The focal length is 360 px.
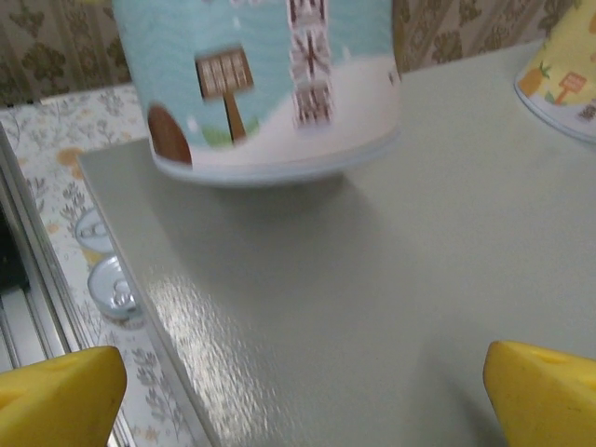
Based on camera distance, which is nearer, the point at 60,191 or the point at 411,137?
the point at 411,137

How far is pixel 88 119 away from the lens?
617mm

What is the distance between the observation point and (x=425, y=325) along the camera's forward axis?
11.9 centimetres

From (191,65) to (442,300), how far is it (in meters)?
0.11

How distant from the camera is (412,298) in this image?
0.12 metres

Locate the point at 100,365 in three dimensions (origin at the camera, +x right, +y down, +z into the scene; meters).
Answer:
(-0.047, 0.033, 0.084)

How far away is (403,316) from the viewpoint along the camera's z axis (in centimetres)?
12.0

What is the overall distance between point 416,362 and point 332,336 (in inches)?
1.07

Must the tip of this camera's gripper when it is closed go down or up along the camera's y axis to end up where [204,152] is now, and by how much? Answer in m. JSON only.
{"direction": "up", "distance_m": 0.051}

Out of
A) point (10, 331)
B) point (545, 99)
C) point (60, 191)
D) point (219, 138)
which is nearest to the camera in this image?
point (219, 138)

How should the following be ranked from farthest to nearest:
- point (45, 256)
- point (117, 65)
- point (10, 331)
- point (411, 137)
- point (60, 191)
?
point (117, 65) → point (60, 191) → point (45, 256) → point (10, 331) → point (411, 137)

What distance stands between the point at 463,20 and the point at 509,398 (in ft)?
2.42

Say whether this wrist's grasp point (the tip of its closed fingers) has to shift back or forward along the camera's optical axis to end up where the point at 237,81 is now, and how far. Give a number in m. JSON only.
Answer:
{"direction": "back", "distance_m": 0.021}

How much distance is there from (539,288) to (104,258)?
422 millimetres

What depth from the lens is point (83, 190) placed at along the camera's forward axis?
1.748 feet

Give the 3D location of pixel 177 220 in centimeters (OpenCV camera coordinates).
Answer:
(-4.2, -0.1, 12.3)

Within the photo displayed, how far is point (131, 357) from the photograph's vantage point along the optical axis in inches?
16.33

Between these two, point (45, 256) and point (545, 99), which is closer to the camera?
point (545, 99)

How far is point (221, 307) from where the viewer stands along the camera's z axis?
0.356ft

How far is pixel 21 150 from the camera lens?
55.2cm

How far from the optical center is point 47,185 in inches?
20.64

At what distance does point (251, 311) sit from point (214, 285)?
0.047 feet

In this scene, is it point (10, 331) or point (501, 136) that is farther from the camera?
point (10, 331)

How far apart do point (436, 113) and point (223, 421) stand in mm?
179

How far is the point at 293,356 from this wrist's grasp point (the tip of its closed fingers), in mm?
12

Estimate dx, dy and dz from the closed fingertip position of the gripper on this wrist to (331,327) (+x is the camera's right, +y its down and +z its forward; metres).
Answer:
(0.008, -0.003, 0.019)

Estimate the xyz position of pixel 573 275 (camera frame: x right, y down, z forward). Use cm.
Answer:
(11.1, 2.1, 14.7)
